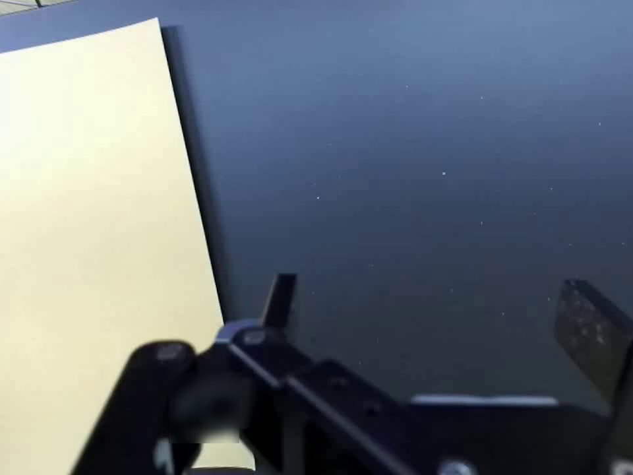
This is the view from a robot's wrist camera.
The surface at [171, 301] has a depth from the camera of 50 cm.
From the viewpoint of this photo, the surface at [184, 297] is 50 cm away.
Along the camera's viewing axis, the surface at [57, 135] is 48 cm out.
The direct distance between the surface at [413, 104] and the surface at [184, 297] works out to 29 cm.
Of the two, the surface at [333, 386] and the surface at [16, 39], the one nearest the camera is the surface at [333, 386].
